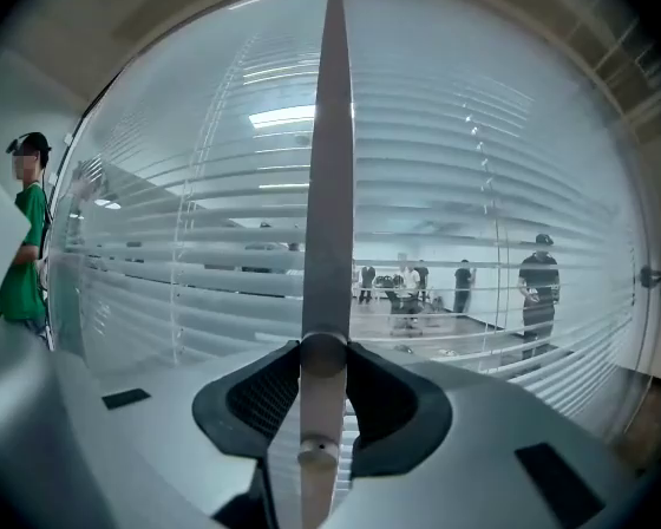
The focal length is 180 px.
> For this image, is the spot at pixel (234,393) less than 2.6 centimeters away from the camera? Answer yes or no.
no
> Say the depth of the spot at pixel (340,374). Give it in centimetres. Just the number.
10.4
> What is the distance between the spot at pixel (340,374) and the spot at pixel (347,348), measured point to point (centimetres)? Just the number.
2.1
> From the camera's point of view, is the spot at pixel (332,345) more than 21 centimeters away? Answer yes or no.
no
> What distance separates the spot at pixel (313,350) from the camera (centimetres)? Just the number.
10.3
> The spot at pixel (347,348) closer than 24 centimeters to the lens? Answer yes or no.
yes
